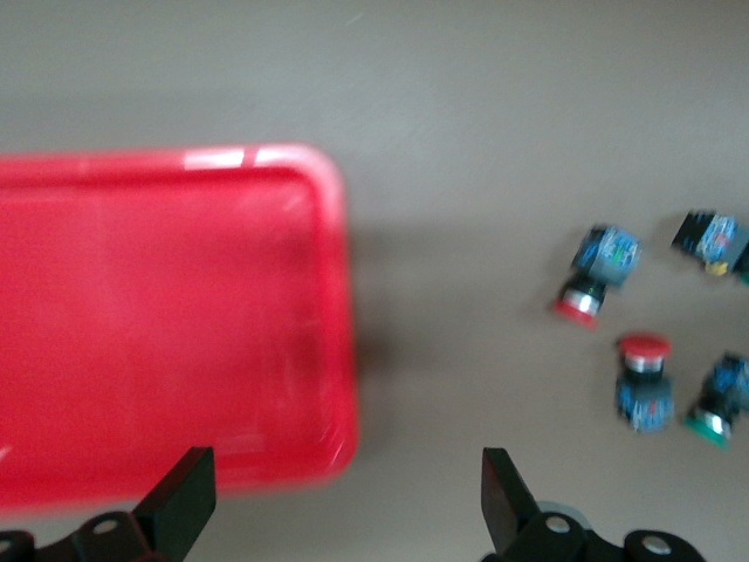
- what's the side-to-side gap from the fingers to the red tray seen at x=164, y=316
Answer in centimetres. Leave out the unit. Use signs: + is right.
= -16.1
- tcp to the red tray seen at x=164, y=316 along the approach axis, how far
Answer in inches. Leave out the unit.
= 7.8
